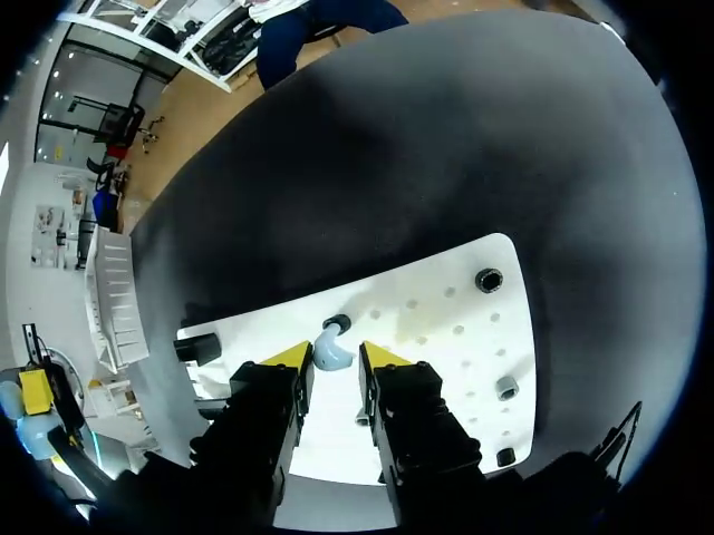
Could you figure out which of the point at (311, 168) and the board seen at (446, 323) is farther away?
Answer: The point at (311, 168) is further away.
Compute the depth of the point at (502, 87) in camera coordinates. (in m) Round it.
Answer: The depth is 0.10 m.
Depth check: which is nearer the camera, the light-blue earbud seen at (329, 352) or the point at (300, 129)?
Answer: The light-blue earbud seen at (329, 352) is nearer the lens.
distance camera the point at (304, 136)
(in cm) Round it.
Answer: Looks like 15 cm.
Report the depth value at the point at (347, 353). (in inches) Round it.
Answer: 4 in or so.
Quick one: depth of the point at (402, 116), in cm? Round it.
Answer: 12 cm, roughly.
